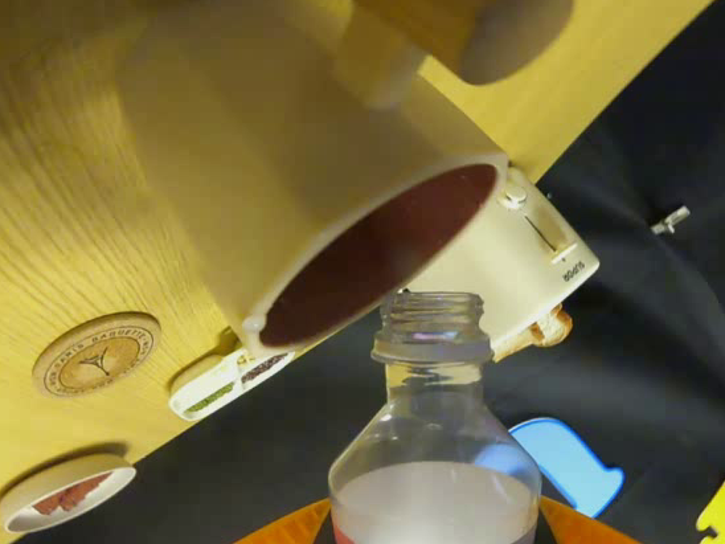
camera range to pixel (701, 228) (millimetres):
897
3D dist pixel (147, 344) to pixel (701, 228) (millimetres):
1232
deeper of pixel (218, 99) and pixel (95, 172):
pixel (95, 172)
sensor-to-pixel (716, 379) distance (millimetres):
852
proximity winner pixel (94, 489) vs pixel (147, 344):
pixel (147, 344)
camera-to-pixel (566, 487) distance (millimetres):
675
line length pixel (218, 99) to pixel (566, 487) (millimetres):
891
